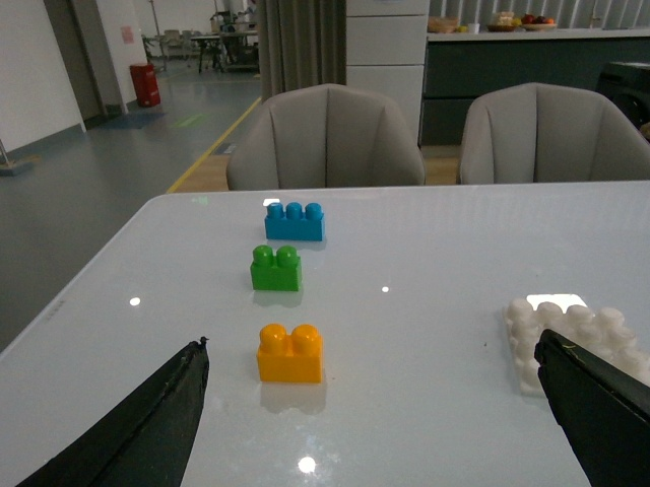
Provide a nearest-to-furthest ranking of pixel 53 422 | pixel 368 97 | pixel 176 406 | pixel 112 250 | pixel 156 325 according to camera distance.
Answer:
pixel 176 406 → pixel 53 422 → pixel 156 325 → pixel 112 250 → pixel 368 97

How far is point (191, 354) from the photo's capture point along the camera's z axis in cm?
9.1

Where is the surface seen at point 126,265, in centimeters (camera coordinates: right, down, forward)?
(-31.6, 2.4, 64.1)

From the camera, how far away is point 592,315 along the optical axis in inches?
18.08

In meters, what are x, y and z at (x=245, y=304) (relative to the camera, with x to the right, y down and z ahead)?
(-0.107, 0.073, 0.540)

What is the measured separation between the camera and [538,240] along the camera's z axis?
26.25 inches

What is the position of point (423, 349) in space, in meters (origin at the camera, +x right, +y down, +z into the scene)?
(0.110, 0.112, 0.456)

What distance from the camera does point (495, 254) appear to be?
2.083 ft

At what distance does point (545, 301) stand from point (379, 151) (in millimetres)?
619

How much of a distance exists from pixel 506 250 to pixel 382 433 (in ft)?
1.31

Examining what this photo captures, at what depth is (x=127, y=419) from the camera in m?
0.07

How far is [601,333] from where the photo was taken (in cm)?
43.9

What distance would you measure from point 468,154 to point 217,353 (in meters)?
0.81

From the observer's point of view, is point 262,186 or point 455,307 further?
point 262,186

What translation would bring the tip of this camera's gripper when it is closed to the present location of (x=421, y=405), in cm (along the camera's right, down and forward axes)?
(8.5, 13.0, 29.1)

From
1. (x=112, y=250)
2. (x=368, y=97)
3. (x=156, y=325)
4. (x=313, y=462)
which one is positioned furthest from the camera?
(x=368, y=97)

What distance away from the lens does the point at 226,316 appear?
520 millimetres

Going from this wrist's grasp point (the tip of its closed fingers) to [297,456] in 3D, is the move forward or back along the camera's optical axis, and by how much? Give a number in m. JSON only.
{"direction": "forward", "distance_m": 0.250}

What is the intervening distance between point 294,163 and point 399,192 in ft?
1.01

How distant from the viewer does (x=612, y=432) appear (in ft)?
0.25

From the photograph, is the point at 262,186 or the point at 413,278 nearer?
the point at 413,278

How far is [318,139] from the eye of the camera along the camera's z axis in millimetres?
1016

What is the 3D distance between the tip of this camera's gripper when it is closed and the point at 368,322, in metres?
0.41

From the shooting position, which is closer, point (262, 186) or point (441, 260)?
point (441, 260)

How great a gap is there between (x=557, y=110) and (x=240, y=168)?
794 mm

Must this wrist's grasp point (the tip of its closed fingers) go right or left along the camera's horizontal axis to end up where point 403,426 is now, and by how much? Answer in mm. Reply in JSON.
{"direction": "right", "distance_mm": 64}

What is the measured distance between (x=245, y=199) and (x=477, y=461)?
66.7 cm
